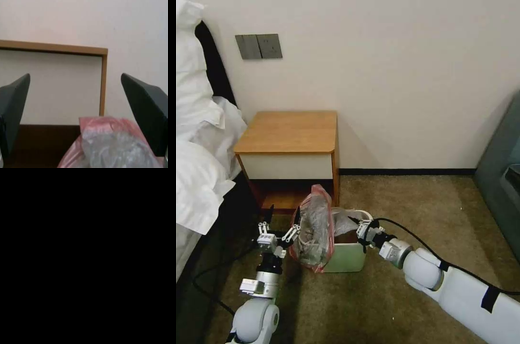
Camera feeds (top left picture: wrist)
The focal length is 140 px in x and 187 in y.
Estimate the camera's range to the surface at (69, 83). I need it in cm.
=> 37.1 centimetres.
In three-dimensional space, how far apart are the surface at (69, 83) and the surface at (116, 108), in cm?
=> 47.0 centimetres.
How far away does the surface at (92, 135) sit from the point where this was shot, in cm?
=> 26.5 centimetres.
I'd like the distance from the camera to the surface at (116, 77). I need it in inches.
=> 30.0 inches.
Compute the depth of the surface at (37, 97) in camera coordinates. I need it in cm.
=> 35.2 centimetres.
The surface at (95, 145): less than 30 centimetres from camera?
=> Yes.
